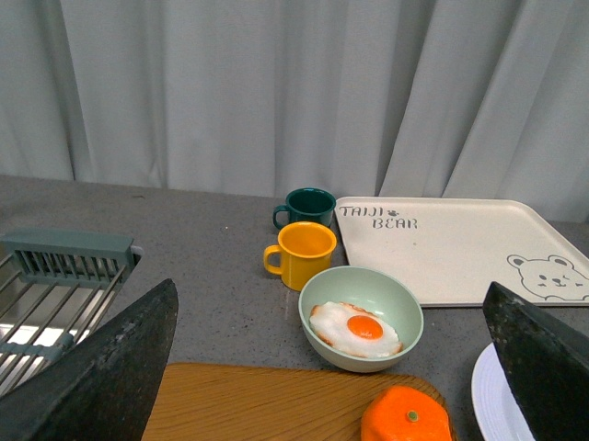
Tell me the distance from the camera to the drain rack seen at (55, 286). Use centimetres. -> ~56.8 centimetres
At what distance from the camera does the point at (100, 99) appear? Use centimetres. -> ~61.3 centimetres
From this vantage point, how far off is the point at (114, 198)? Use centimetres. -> ~67.8 centimetres
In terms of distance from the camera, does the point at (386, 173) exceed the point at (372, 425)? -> Yes
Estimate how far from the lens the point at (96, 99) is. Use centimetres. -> ~61.3 centimetres
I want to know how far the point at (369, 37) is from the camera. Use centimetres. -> ~53.5 centimetres
